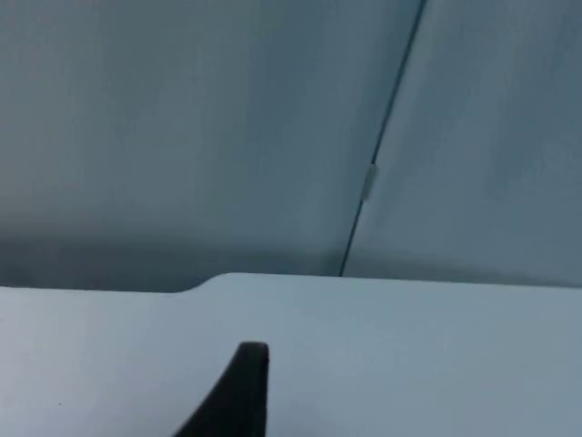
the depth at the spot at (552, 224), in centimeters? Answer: ~58.0 centimeters
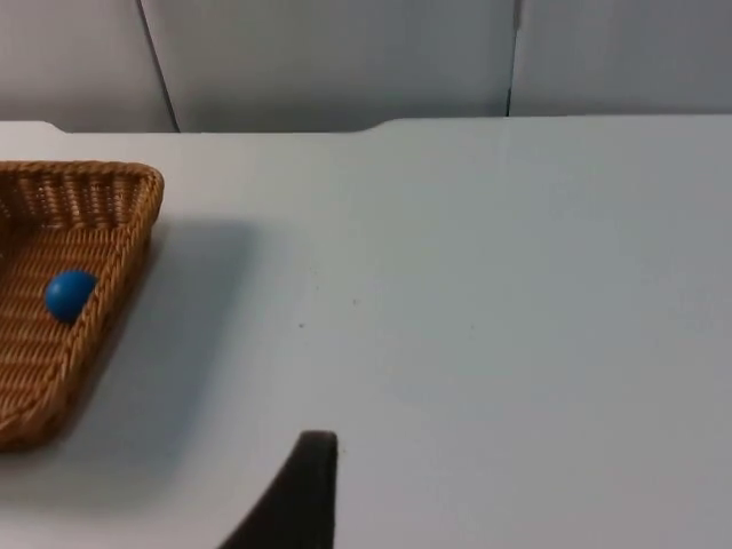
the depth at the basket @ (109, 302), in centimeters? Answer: ~51.2 centimeters
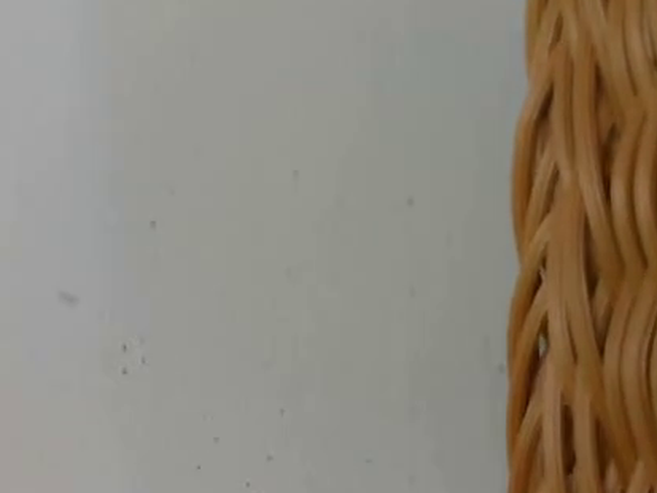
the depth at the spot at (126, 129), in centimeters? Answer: ~16.7 centimeters
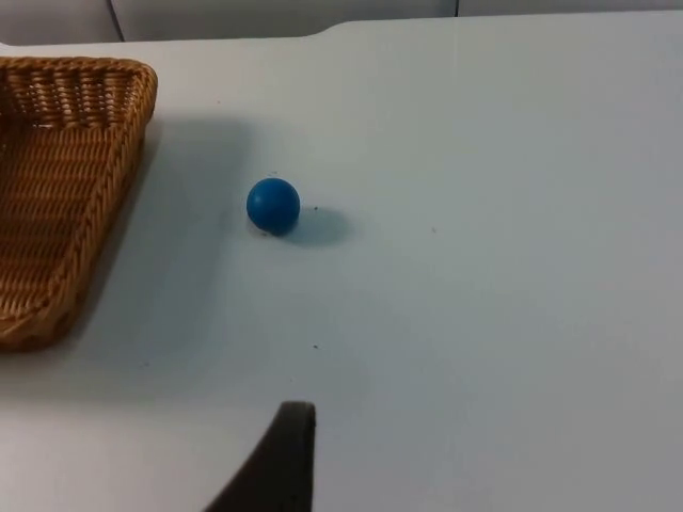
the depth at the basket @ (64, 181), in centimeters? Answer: ~56.1 centimeters
